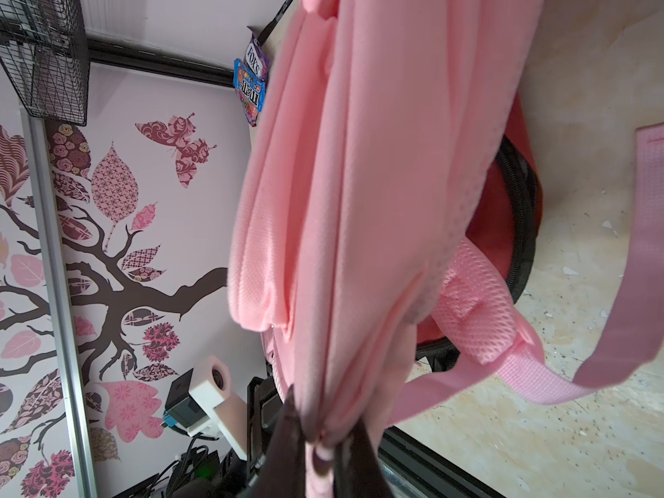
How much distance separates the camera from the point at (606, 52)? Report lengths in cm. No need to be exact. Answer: 22 cm
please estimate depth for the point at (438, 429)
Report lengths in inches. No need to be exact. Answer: 15 in
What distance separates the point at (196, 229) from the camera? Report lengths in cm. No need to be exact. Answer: 71 cm
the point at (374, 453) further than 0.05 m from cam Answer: yes
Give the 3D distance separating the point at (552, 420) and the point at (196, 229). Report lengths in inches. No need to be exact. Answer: 29 in
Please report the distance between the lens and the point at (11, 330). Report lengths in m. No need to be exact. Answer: 0.51 m
